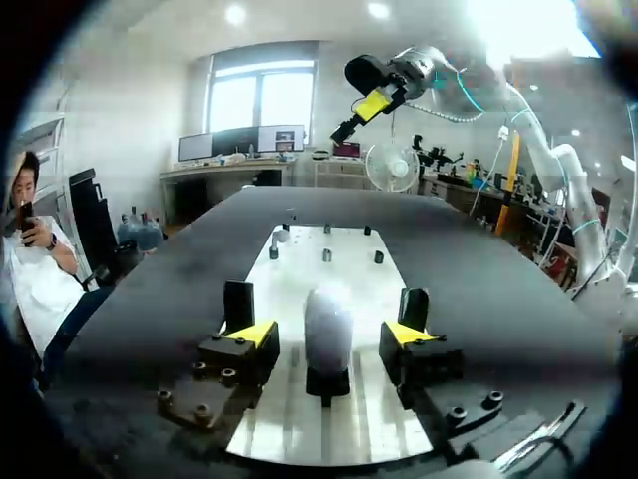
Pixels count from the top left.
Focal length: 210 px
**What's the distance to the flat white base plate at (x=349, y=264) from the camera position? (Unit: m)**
The depth of the flat white base plate at (x=349, y=264) is 0.230 metres.

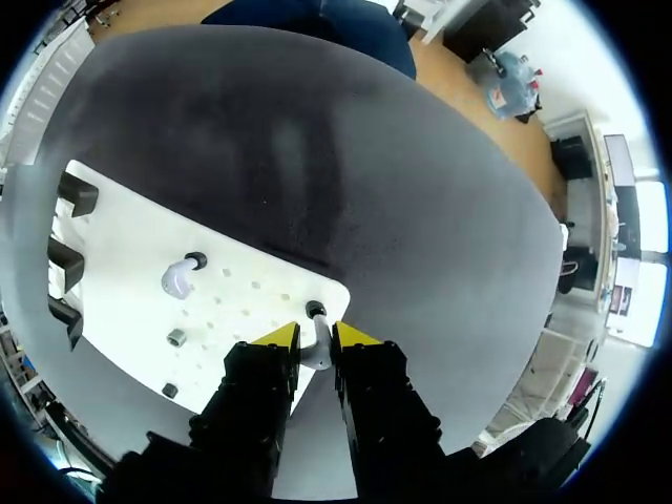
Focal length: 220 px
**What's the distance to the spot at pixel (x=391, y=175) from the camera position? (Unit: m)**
The depth of the spot at pixel (x=391, y=175) is 0.151 metres.

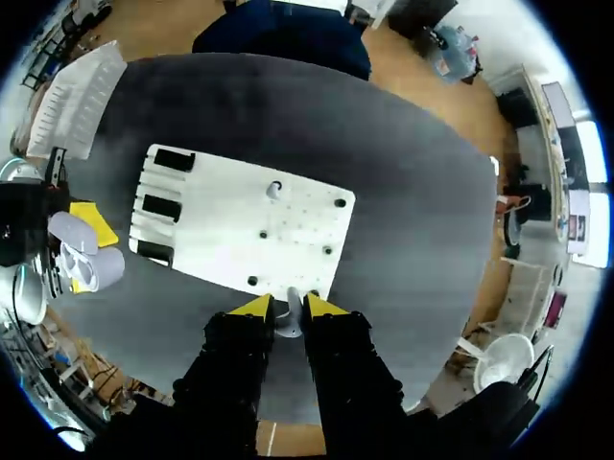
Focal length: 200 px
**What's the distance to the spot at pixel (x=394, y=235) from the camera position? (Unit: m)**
The depth of the spot at pixel (x=394, y=235) is 0.268 metres.

